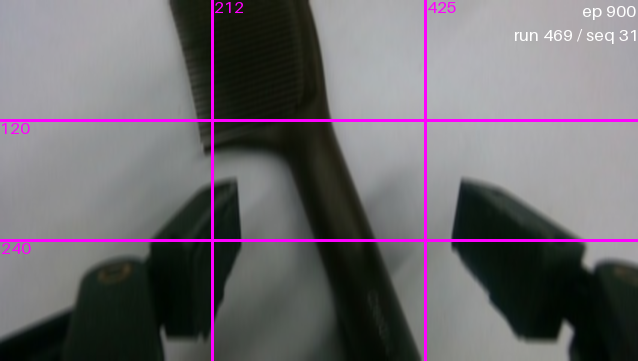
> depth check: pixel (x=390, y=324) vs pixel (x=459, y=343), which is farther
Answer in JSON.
{"answer": "pixel (x=459, y=343)"}
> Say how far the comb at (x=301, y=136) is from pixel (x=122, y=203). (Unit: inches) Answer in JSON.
{"answer_in": 3}
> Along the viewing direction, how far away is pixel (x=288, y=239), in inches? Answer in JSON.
{"answer_in": 5}
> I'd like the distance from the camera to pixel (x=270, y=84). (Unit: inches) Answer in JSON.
{"answer_in": 5}
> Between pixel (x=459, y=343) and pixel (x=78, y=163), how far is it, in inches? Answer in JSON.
{"answer_in": 6}
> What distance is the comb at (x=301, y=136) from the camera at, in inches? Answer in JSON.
{"answer_in": 4}
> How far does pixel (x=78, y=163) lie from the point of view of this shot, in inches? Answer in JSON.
{"answer_in": 5}
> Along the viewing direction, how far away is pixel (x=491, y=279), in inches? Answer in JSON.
{"answer_in": 3}
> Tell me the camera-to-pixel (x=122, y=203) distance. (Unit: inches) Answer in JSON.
{"answer_in": 5}
